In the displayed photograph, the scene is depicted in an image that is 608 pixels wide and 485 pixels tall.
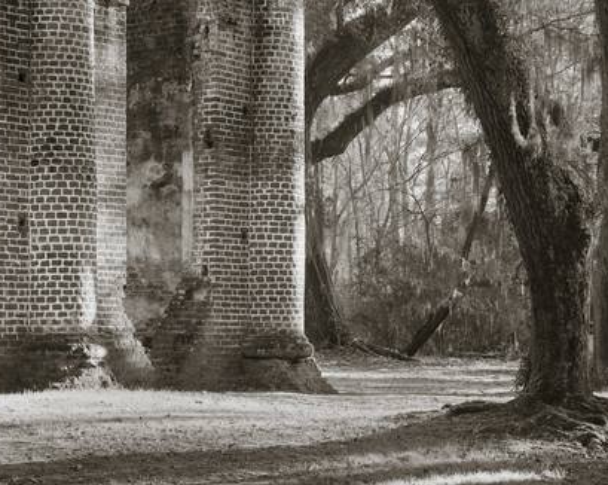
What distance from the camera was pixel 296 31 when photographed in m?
19.0

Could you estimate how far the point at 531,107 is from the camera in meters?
12.4

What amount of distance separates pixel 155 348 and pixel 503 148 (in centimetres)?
766

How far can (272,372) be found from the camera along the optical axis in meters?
18.4

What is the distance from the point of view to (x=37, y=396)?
15.4 m

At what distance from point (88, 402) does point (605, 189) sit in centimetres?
568

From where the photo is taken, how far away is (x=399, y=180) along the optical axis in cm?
4233

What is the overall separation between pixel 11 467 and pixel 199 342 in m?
8.28

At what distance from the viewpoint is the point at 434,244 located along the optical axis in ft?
107

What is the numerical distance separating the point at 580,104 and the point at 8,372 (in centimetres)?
1152

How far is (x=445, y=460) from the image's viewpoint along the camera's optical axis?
1101 cm

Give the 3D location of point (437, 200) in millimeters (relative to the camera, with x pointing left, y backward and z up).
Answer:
(-3751, -40338, 1189)

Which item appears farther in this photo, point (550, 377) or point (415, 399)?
point (415, 399)

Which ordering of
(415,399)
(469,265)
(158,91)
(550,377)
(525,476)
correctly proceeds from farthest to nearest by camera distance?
1. (469,265)
2. (158,91)
3. (415,399)
4. (550,377)
5. (525,476)

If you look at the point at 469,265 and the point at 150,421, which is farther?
the point at 469,265

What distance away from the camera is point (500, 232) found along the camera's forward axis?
28.5 metres

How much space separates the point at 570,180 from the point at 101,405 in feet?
17.4

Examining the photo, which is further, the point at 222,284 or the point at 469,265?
the point at 469,265

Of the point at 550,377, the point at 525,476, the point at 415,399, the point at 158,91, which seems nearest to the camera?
the point at 525,476

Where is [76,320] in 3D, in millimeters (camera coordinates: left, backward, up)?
(2650, -16814, -907)

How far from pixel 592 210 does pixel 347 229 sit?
3047 cm

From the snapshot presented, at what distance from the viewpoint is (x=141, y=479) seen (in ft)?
32.8

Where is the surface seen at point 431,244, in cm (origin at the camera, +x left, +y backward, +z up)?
(-284, -3205, -5)
